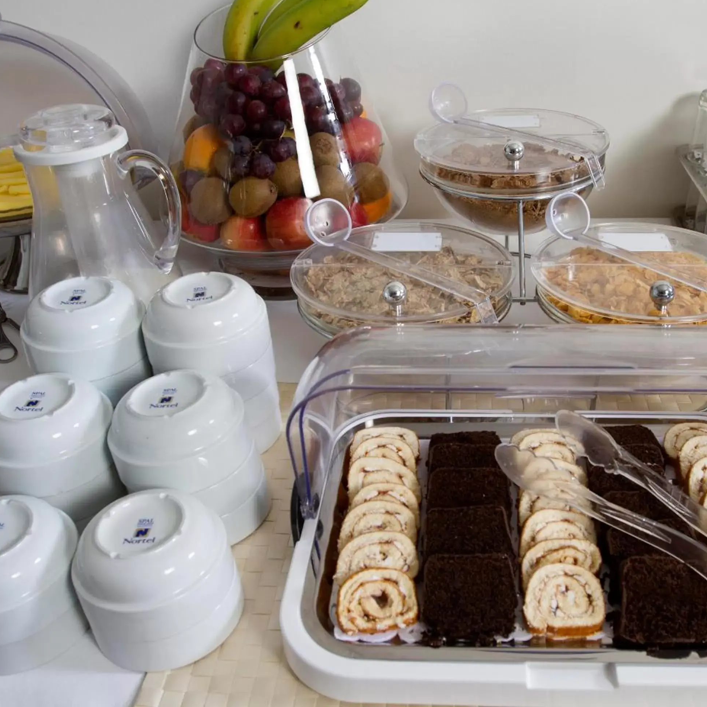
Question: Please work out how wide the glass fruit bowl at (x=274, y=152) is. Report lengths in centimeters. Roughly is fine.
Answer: I'd put it at 22 centimeters.

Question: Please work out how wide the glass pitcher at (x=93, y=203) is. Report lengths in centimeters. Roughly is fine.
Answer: I'd put it at 14 centimeters.

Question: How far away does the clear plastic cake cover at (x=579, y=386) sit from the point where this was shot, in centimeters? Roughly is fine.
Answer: It's roughly 78 centimeters from the lens.

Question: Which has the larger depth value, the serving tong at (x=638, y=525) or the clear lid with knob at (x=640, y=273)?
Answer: The clear lid with knob is the more distant one.

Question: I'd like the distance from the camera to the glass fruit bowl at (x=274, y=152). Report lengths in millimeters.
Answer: It's about 971 millimeters away.

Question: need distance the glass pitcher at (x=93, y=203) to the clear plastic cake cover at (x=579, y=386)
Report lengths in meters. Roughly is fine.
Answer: It's about 0.45 meters.

